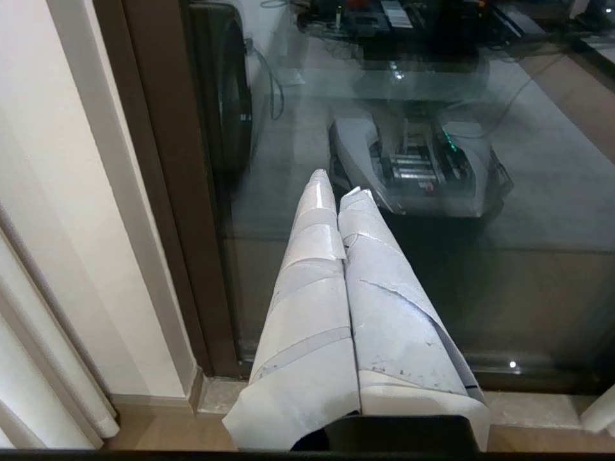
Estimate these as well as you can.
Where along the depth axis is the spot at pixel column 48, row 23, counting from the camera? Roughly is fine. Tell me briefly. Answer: Approximately 17 inches.
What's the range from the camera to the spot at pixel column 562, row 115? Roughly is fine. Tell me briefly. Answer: 24 inches from the camera.
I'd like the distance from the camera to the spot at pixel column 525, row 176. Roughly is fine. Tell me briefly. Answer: The depth is 27 inches.
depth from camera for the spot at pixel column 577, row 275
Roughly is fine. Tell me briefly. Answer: Close to 33 inches.
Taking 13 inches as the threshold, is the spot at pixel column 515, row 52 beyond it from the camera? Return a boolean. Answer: True
